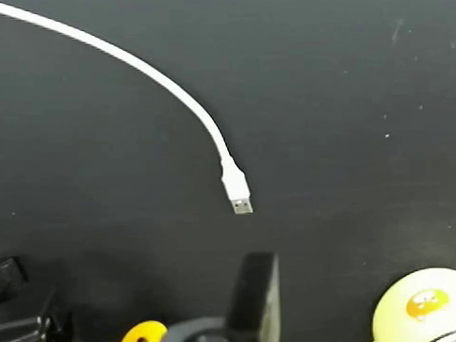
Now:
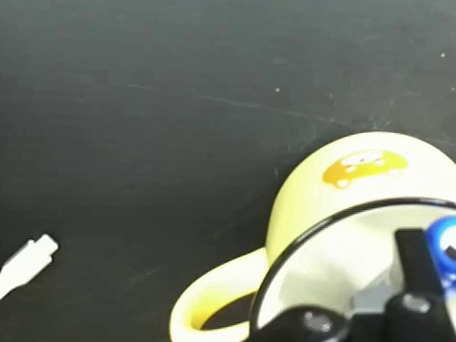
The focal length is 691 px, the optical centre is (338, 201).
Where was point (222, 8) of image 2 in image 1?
[329, 232]
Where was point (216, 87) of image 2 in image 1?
[330, 270]
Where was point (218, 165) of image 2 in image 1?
[336, 307]
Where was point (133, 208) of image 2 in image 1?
[293, 339]
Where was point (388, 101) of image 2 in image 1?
[423, 255]
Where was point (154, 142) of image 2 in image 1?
[301, 304]
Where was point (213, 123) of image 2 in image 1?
[331, 288]
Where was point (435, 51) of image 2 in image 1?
[444, 226]
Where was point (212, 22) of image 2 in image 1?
[324, 240]
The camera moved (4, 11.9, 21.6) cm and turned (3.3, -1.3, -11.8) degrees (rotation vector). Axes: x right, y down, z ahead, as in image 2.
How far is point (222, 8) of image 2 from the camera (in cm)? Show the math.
Match in image 1: (329, 232)
Lens distortion: small
With the camera's turn undone = (329, 232) rotated by (-3.3, 1.3, 11.8) degrees = (334, 271)
Disparity in y = 271 - 8 = 263 px
Pixels from centre = 271 - 201 = 70 px
Depth = (focal length * move down - pixels from centre * move ahead) / disparity = (691 * 11.9 - 70 * 21.6) / 263 = (8222.9 - 1512) / 263 = 6710.9 / 263 = 25.5 cm
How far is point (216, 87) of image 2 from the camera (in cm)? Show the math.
Match in image 1: (330, 270)
Lens distortion: small
With the camera's turn undone = (330, 270) rotated by (-3.3, 1.3, 11.8) degrees = (327, 309)
Disparity in y = 309 - 87 = 222 px
Pixels from centre = 309 - 201 = 108 px
Depth = (focal length * move down - pixels from centre * move ahead) / disparity = (691 * 11.9 - 108 * 21.6) / 222 = (8222.9 - 2332.8) / 222 = 5890.1 / 222 = 26.5 cm
